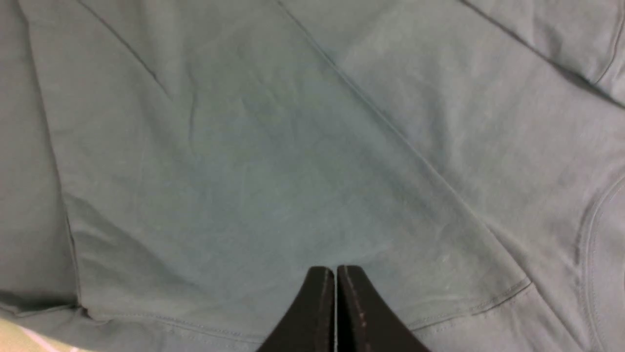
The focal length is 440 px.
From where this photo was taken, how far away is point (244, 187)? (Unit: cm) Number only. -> 26.5
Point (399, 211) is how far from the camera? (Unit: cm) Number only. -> 26.2
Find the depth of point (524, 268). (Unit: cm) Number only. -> 25.2
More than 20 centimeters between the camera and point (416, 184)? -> Yes
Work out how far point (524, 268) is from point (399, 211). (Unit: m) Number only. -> 0.077
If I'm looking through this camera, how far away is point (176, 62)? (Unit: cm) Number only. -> 29.9
